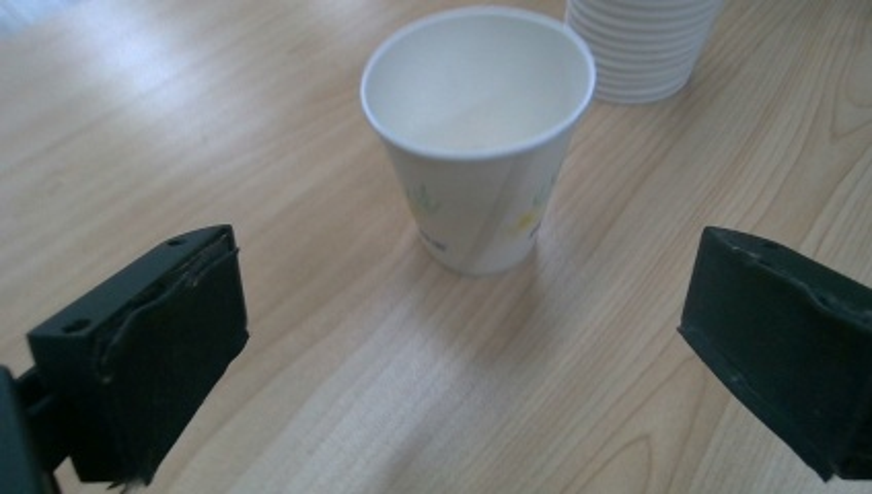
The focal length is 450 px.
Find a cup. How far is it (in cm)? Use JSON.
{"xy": [480, 132], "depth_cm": 18.7}
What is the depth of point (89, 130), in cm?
26.6
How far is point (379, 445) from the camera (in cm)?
15.7
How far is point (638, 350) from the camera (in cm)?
16.6
